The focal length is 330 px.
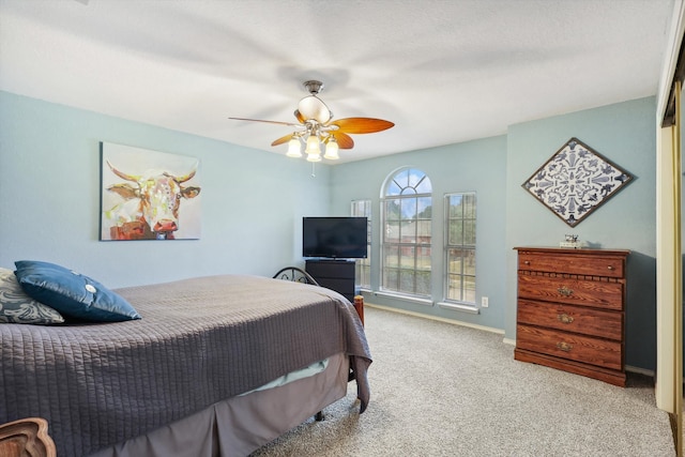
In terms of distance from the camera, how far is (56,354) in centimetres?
114

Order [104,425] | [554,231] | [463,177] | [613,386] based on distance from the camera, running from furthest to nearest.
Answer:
[463,177], [554,231], [613,386], [104,425]

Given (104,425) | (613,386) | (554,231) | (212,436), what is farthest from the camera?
(554,231)

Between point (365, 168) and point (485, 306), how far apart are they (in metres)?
2.69

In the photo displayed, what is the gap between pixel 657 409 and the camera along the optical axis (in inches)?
86.4

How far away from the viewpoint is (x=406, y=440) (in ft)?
6.23

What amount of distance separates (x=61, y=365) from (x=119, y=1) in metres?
1.68

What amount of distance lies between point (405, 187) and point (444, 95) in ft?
7.42

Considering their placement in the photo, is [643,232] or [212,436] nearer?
[212,436]

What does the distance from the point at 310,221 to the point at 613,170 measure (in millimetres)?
3558

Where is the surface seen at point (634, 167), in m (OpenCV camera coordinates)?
(2.50, -0.52, 2.79)

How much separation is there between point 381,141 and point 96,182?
124 inches

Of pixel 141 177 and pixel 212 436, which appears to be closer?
pixel 212 436

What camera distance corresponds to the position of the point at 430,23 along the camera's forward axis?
1.76m

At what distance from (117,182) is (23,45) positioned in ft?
4.82

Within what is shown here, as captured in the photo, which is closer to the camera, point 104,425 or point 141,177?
point 104,425

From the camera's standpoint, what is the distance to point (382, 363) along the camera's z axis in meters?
2.99

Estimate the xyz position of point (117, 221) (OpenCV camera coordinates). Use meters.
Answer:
(-2.28, -0.08, 3.28)

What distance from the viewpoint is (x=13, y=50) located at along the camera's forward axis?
2.06 metres

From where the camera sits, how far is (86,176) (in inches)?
122

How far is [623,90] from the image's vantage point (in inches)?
103

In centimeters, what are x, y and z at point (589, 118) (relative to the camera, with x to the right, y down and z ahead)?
(227, -102, 299)

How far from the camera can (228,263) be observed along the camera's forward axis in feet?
13.9
